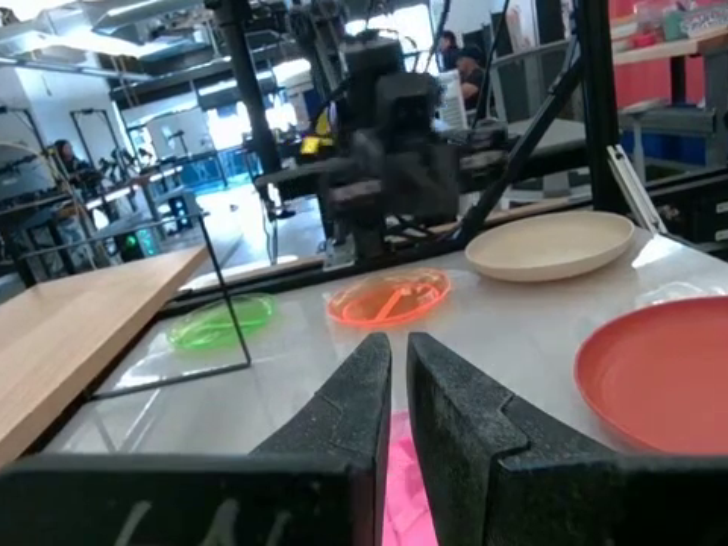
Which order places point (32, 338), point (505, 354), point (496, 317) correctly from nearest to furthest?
1. point (32, 338)
2. point (505, 354)
3. point (496, 317)

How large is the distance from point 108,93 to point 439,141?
5.01 meters

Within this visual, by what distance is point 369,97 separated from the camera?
0.50 m

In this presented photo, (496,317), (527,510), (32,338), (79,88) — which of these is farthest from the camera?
(79,88)

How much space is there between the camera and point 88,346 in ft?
0.96

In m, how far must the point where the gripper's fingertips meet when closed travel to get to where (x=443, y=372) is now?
0.03

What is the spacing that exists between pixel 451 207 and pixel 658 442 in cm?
23.9

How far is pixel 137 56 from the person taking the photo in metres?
4.55

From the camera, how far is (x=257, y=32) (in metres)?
1.12

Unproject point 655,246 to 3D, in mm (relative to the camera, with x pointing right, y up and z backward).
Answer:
(349, 32, -590)

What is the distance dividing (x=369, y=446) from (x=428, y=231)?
0.75 m

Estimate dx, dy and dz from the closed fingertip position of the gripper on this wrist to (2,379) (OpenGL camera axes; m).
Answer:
(-0.217, -0.042, -0.166)

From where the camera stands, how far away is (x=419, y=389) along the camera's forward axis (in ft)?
0.29

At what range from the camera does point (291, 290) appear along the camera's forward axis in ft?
2.50

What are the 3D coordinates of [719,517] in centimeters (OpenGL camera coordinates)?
(2.6, -1.8, -3.6)

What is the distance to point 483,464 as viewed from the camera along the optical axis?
0.06m

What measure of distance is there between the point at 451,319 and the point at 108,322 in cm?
34.7

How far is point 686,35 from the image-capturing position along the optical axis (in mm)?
2367

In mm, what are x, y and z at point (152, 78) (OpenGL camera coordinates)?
(-2011, 1851, -4609)

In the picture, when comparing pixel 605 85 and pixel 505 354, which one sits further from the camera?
pixel 605 85

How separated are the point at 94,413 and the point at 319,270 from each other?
0.37 meters

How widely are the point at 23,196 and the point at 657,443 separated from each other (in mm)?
4291

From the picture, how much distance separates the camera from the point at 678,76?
2.90 meters

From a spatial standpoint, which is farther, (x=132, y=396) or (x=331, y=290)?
(x=331, y=290)

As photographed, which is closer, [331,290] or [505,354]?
[505,354]

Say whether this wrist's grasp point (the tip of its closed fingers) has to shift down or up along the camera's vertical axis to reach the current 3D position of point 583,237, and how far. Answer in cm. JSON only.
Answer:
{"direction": "up", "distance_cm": 6.6}

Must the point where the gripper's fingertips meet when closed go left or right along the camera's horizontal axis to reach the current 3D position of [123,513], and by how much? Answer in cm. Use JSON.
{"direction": "left", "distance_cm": 2.5}
